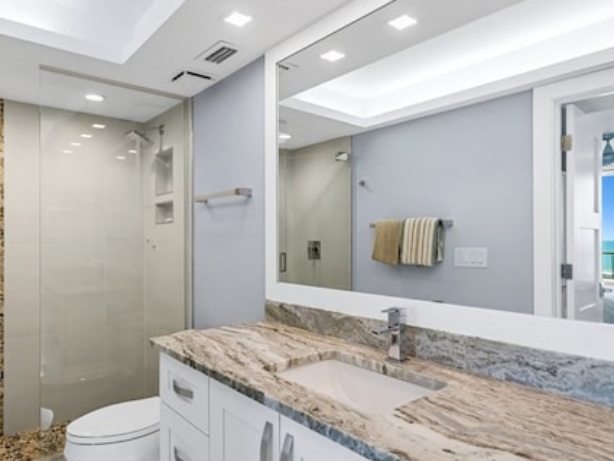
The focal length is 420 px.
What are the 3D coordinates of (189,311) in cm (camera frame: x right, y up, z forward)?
(-75, -52, 259)

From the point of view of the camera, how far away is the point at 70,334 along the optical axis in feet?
7.93

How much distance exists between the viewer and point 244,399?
1.21 meters

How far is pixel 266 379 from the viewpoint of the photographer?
1.20 meters

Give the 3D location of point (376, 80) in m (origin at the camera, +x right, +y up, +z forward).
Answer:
(0.26, 0.57, 1.64)

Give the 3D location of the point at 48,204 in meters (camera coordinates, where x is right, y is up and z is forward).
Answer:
(-1.52, 0.15, 2.34)

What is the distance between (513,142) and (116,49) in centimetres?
194

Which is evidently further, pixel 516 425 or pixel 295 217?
pixel 295 217

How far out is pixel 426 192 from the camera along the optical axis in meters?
1.50

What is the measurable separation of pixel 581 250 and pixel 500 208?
24 cm

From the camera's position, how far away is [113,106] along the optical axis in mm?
2489

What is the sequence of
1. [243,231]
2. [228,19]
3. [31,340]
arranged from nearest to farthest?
1. [228,19]
2. [243,231]
3. [31,340]

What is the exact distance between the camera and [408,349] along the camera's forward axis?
1.47m

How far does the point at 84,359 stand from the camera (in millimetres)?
2436

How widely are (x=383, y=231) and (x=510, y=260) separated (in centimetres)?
47

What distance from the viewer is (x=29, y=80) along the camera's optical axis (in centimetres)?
237

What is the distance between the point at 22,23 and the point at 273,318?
1811 mm

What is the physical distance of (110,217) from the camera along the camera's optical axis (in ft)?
8.31

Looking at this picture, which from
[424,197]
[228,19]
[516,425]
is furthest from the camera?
[228,19]

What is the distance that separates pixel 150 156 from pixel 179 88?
472 millimetres

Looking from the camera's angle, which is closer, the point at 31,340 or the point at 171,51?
the point at 171,51

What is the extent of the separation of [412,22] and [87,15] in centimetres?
161
